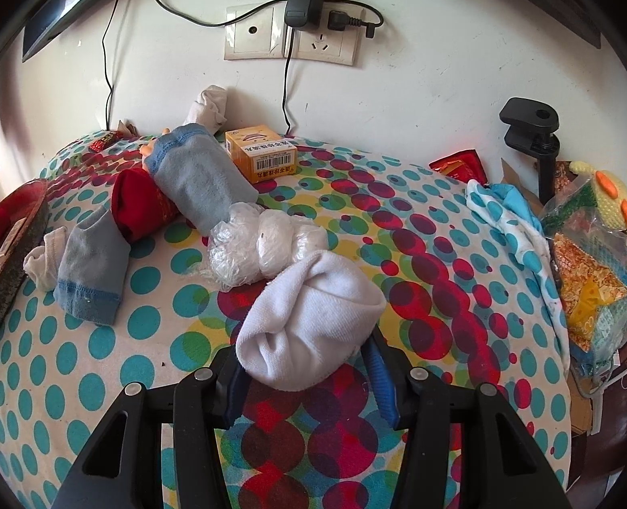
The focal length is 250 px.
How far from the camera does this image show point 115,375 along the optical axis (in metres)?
0.084

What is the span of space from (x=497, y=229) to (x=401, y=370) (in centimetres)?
20.8

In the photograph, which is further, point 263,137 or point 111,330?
point 263,137

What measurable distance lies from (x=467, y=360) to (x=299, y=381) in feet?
0.319

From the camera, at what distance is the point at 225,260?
0.365 feet

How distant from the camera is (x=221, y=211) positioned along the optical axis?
0.134 meters

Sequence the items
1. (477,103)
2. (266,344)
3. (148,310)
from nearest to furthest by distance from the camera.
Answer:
(266,344)
(148,310)
(477,103)

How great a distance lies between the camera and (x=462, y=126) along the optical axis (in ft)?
0.724

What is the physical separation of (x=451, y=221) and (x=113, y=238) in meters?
0.256

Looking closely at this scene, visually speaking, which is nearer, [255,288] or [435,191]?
[255,288]

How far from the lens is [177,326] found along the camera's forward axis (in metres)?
0.110

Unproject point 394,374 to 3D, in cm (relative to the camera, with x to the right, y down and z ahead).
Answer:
(2.8, 4.0, 7.4)

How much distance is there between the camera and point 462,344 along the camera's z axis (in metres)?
0.118

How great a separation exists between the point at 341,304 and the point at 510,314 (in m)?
0.144

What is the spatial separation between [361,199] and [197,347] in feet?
0.531

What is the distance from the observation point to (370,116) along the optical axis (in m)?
0.244

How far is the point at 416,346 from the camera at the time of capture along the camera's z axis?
116mm

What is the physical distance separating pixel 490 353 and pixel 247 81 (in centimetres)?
34.0

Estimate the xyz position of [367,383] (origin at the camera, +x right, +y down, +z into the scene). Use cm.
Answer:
(2.5, 5.9, 10.1)

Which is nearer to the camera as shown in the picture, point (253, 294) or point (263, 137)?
point (253, 294)

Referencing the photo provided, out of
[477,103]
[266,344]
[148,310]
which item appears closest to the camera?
[266,344]

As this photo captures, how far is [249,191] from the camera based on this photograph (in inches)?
6.14

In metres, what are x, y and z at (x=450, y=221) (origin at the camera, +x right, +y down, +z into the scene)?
(0.122, -0.030, 0.197)
